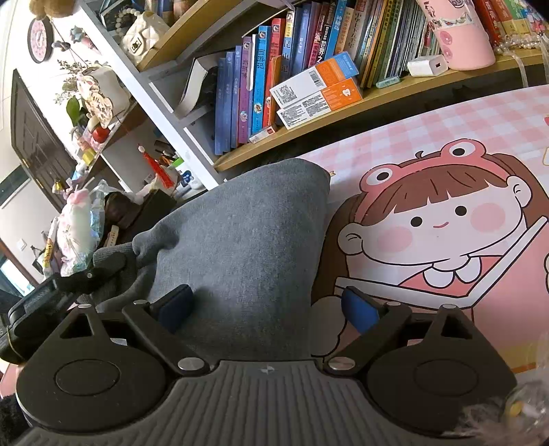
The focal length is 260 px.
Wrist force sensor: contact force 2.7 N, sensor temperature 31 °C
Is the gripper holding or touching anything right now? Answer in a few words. It seems to be touching the grey cloth
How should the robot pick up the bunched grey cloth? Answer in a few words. Pinch a fold and lift gently
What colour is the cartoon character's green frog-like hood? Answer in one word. Pink
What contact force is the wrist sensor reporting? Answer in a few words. 2.7 N
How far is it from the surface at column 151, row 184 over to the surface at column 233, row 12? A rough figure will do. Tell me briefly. Roughly 55 centimeters in a straight line.
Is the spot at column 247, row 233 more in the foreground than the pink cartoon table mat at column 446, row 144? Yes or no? Yes.
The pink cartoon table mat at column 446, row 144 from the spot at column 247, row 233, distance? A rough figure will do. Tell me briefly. About 22 centimeters.
